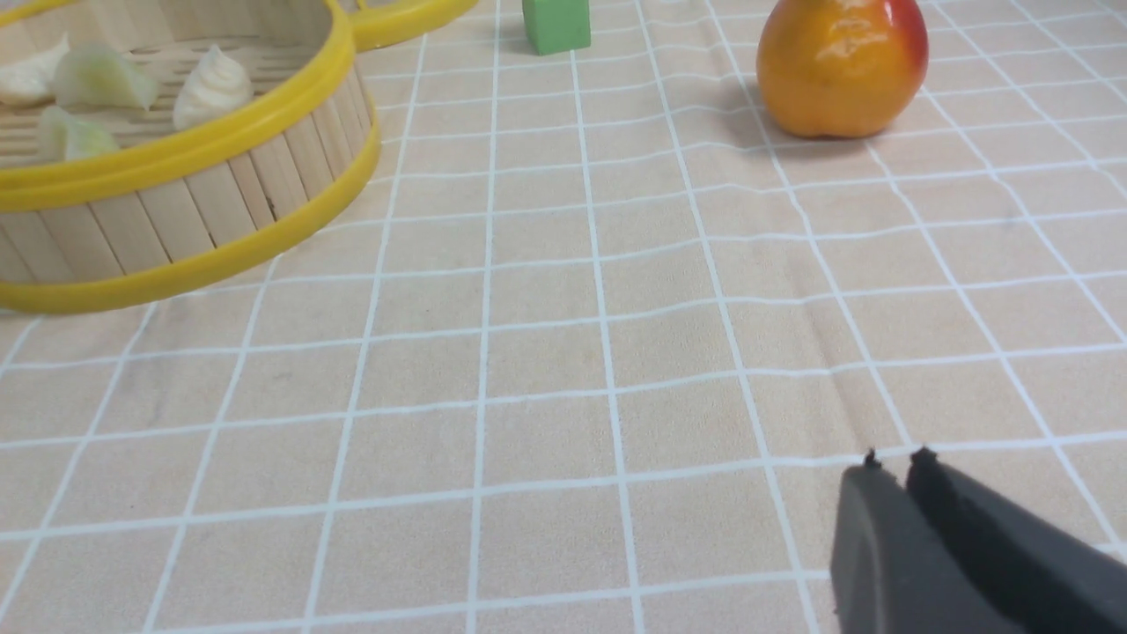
Tell me how long the green dumpling near x=99, y=80 is, end to end. (in millimetres) Best guess, 52 mm.
Ignore everything else; how wide is the green dumpling near x=99, y=80? (in millimetres) I'd estimate 31 mm.
Camera-to-green dumpling near x=99, y=80 range? (in millimetres) It's about 423 mm away.
